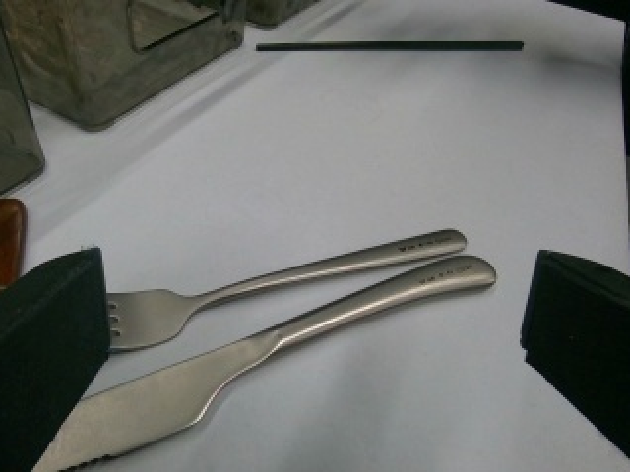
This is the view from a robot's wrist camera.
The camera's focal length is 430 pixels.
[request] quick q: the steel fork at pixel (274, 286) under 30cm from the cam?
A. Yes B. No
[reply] A.
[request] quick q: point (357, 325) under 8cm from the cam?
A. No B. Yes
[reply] A.
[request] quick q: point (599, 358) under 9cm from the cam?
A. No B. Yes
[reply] B.
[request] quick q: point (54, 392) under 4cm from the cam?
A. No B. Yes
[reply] A.
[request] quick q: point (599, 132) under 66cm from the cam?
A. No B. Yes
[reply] B.
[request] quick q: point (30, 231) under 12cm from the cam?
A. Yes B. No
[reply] B.
